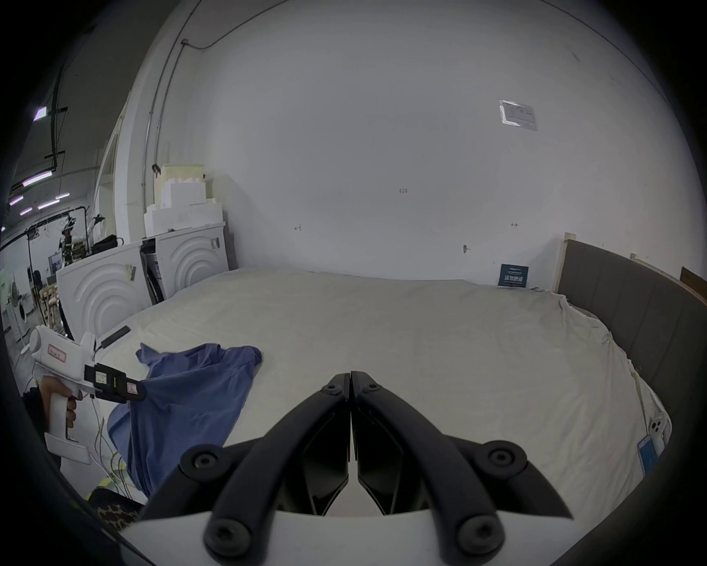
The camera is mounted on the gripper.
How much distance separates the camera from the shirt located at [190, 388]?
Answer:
roughly 13.5 inches
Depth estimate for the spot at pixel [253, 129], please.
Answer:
roughly 43.9 inches
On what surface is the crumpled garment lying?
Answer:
A bed with a pale sheet
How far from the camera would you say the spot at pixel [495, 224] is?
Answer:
roughly 35.3 inches
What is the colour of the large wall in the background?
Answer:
White
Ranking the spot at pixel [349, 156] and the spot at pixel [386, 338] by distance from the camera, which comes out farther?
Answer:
the spot at pixel [349, 156]
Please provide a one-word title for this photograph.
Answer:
Bedding
